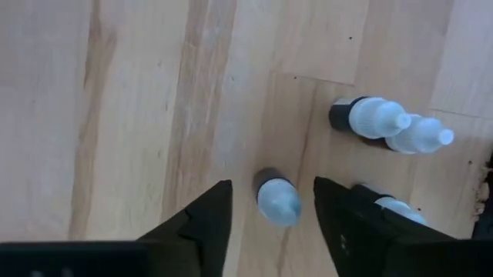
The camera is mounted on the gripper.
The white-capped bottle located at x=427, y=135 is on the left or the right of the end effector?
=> Right
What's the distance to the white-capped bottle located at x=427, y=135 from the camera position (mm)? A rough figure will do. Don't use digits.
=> Ninety-five millimetres
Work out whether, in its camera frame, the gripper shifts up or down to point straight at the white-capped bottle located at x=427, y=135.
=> Up
